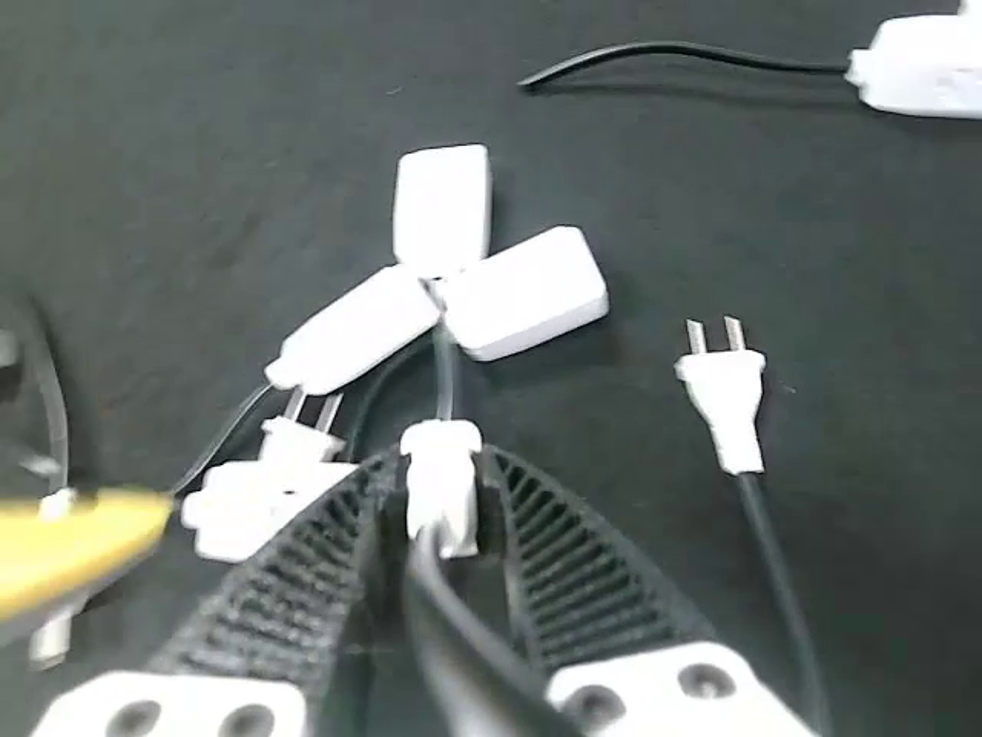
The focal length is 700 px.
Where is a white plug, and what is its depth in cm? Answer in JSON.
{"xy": [441, 211], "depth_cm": 23.9}
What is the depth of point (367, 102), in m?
0.29
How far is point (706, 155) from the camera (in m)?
0.26
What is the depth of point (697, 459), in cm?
21.8
